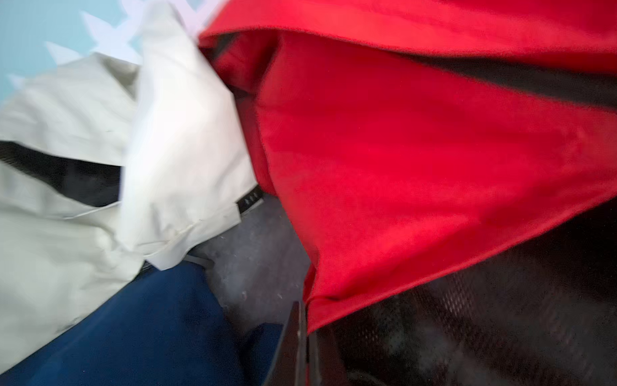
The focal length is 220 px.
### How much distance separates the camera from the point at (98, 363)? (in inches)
Approx. 5.8 inches

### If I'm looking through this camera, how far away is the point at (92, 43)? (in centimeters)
Approx. 33.1 centimeters

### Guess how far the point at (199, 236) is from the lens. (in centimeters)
Approx. 22.8 centimeters

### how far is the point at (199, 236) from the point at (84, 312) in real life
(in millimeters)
Approx. 101 millimeters

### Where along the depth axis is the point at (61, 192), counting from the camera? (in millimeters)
Approx. 207 millimeters

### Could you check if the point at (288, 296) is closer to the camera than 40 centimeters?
Yes

